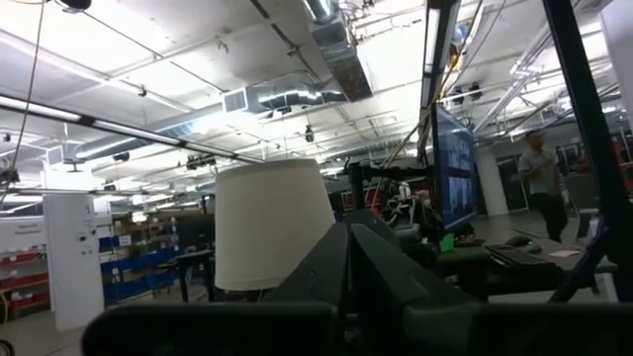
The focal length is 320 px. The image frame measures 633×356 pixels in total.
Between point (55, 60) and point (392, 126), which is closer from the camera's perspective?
point (55, 60)

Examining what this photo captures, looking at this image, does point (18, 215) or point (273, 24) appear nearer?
point (273, 24)

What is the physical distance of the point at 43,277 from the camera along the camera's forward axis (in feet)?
14.510

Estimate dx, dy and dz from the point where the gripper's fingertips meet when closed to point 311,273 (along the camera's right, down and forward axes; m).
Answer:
(-0.012, 0.001, -0.040)

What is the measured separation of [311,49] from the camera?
11.306 feet

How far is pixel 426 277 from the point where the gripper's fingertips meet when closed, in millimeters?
44

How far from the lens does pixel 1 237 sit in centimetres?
427.5

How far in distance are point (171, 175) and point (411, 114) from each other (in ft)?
13.485

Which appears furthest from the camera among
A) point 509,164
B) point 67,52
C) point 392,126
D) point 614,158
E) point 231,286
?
point 392,126

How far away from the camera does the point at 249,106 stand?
403.8 centimetres

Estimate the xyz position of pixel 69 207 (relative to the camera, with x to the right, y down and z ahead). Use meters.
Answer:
(-3.462, 0.366, 4.397)

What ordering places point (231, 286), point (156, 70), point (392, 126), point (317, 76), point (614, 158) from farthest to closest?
point (392, 126)
point (317, 76)
point (156, 70)
point (614, 158)
point (231, 286)

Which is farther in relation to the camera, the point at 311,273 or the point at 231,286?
the point at 231,286

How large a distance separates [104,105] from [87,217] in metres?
1.790

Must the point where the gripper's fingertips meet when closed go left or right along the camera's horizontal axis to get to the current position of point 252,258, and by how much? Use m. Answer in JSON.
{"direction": "left", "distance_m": 0.114}

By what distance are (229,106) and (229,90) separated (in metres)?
0.196

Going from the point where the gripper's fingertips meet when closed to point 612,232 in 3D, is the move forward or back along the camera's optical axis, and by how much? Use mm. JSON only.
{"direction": "forward", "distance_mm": 491}

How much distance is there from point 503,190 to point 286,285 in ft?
17.449

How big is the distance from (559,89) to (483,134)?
1.203 m

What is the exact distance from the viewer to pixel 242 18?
2.852 metres

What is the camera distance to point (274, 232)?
511 mm

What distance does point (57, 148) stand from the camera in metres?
4.202

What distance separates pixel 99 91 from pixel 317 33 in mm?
2522

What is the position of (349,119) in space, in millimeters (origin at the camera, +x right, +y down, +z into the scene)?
(492, -1000, 5204)

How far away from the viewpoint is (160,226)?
5.063m

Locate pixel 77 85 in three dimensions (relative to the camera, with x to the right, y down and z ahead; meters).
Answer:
(-2.526, -0.996, 3.311)

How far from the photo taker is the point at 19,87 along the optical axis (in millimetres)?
3090
